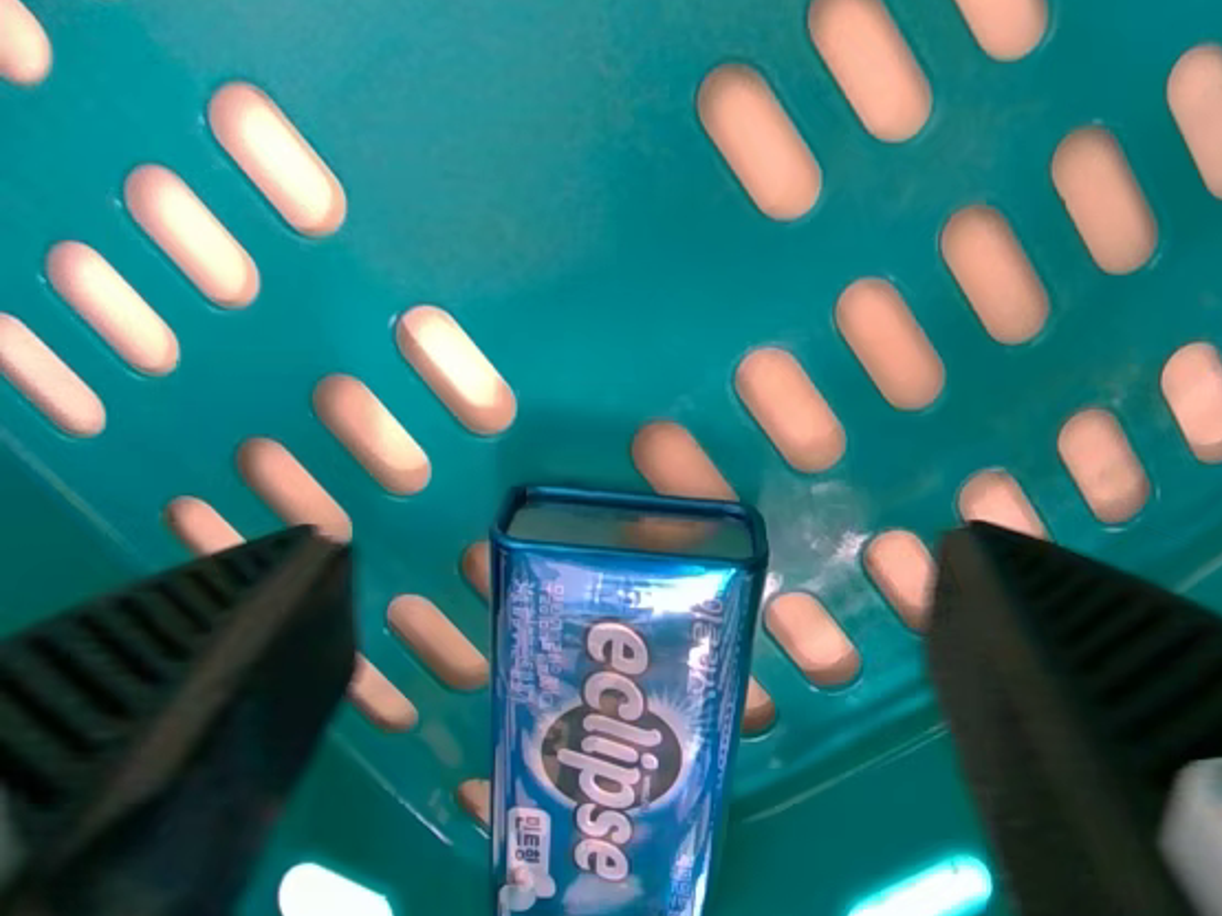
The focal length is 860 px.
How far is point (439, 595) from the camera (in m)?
0.148
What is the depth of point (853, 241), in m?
0.126
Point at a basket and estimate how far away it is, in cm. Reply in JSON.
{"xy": [884, 249], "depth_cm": 12.6}
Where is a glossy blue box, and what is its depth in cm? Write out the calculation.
Pixel: (624, 591)
Opposite edges: (493, 710), (736, 730)
Size in pixels = √((736 − 493)² + (730 − 710)²) = 244 px
Real size ≈ 3.9 cm
Depth = focal length × real size ÷ size in pixels = 860 × 3.9 ÷ 244 = 13.7 cm
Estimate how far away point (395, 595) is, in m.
0.148
